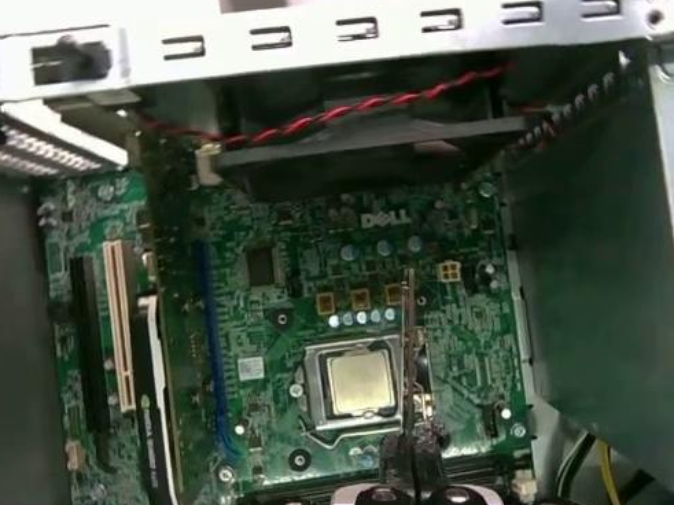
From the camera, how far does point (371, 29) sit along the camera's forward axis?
13.8cm

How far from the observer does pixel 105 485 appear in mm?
291

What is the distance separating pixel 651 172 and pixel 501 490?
0.638ft

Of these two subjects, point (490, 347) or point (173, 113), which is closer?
point (173, 113)

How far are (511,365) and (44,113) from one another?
0.804 ft

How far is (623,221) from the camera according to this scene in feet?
0.59

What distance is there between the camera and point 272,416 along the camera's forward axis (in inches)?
11.51

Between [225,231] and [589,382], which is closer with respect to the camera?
[589,382]

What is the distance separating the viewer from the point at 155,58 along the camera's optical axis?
0.14m

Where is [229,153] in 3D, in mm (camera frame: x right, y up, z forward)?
(-29, 27, 152)

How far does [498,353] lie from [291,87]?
0.20 m

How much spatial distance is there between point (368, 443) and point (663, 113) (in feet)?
0.70

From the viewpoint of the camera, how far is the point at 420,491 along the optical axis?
119mm

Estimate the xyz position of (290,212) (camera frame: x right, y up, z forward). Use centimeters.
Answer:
(-2.5, 2.2, 29.4)

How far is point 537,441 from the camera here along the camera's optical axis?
300 millimetres

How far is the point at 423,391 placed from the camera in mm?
286

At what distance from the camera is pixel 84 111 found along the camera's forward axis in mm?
193

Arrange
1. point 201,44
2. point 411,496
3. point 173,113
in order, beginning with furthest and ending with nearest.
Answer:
1. point 173,113
2. point 201,44
3. point 411,496

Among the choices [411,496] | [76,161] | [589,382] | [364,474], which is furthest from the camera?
[364,474]

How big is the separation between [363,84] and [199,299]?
0.507ft

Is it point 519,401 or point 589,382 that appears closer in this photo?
point 589,382

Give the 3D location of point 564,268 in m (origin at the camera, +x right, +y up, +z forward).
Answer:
(0.102, -0.007, 0.236)

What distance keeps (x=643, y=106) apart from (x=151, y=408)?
8.22 inches
